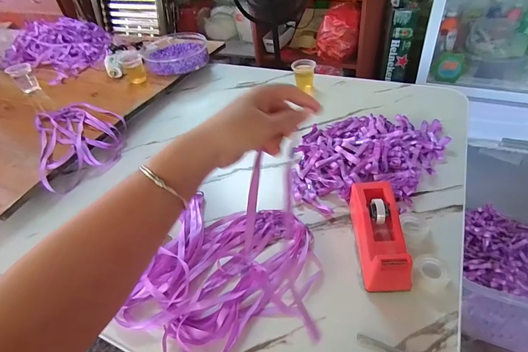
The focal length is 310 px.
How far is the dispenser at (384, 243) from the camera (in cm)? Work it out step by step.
Edges: (370, 182), (391, 291)
Physical size ~ 16.0 cm
Size in pixels = sqrt((391 - 370)**2 + (291 - 182)**2) = 111 px
Distance = focal length * physical size / size in pixels = 310 * 16.0 / 111 = 44.7 cm
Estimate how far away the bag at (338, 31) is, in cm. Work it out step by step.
Edges: (340, 3), (340, 61)
Physical size ~ 29.6 cm
Size in pixels = 61 - 3 = 58 px
Distance = focal length * physical size / size in pixels = 310 * 29.6 / 58 = 158.2 cm
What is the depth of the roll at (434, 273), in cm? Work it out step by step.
Edges: (431, 255), (431, 292)
Physical size ~ 5.0 cm
Size in pixels = 292 - 255 = 37 px
Distance = focal length * physical size / size in pixels = 310 * 5.0 / 37 = 41.9 cm
